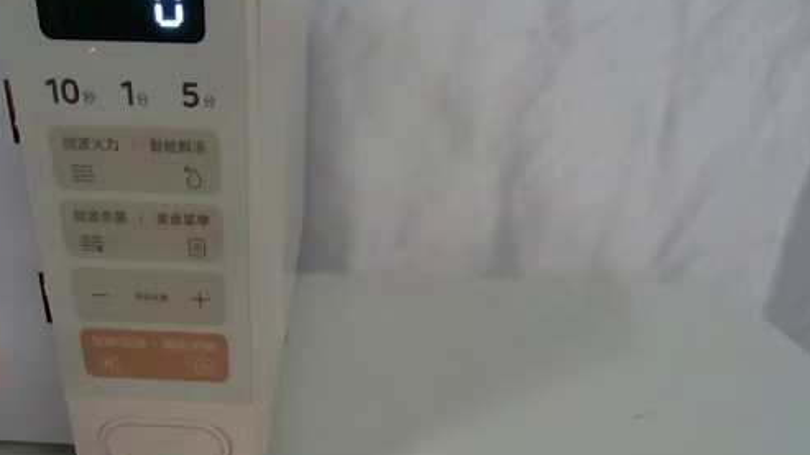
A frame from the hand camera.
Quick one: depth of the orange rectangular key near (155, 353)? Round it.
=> Approximately 26 cm.
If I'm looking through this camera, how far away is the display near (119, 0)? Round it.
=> Approximately 20 cm.
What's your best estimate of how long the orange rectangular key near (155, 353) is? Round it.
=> Approximately 6 cm.
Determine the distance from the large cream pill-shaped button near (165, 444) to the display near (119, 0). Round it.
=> Approximately 18 cm.
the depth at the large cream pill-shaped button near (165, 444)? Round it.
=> Approximately 28 cm.
